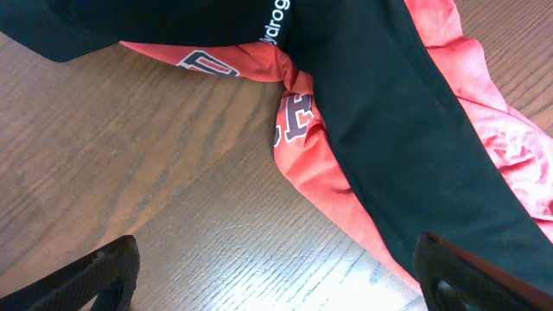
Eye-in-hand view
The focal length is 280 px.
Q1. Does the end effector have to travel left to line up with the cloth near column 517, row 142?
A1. No.

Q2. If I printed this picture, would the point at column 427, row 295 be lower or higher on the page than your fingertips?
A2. Lower.

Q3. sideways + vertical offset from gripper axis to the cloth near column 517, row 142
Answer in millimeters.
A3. Right 217mm, then down 23mm.

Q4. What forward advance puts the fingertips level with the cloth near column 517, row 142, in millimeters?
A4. 161mm.

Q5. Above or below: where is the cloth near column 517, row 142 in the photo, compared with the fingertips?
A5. Above.

